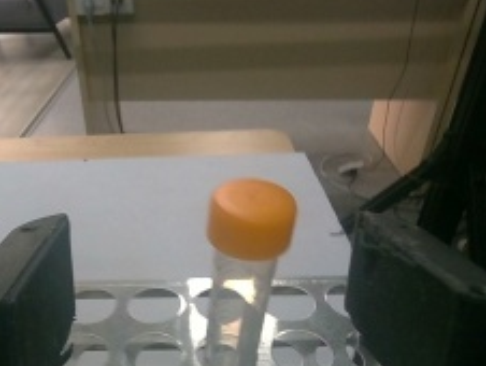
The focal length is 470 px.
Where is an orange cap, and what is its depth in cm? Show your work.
Position in the image: (252, 205)
Edge pixels: (209, 219), (293, 219)
Apparent size = 293 - 209 = 84 px
Physical size ~ 2.0 cm
Distance from the camera = focal length * physical size / apparent size = 470 * 2.0 / 84 = 11.2 cm
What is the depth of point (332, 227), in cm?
32.8
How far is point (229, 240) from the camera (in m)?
0.111
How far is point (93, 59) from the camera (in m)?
1.478
